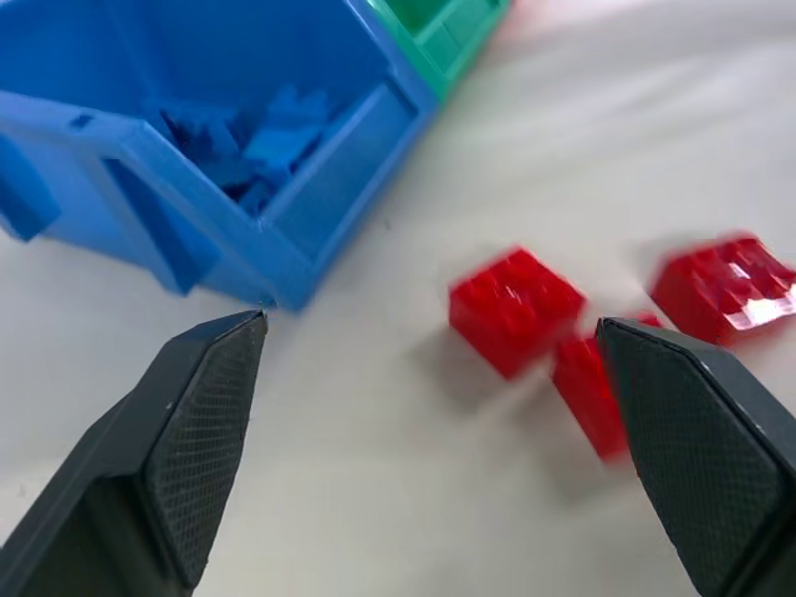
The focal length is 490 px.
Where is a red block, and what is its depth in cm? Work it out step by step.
Location: (515, 307)
Endpoints: (474, 348), (548, 271)
Size in pixels = sqrt((548 - 474)^2 + (348 - 271)^2) = 107 px
Actual size: about 3.6 cm
Depth = focal length * actual size / size in pixels = 490 * 3.6 / 107 = 16.5 cm
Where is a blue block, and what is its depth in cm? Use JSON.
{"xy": [97, 177], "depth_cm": 15.5}
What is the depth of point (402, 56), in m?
0.20
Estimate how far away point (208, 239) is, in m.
0.17
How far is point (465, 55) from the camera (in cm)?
24.5
